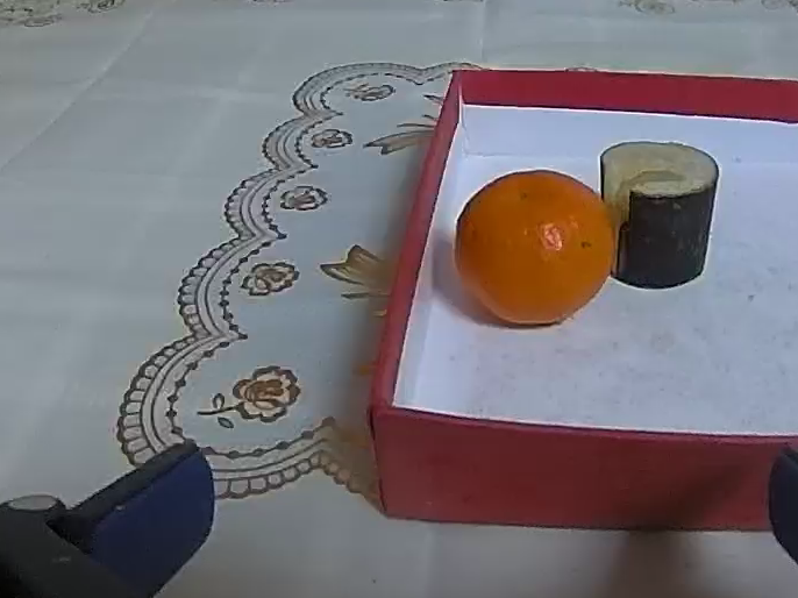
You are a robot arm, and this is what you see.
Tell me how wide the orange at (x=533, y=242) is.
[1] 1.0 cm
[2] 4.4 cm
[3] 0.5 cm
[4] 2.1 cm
[2]
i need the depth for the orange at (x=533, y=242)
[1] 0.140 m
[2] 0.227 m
[2]
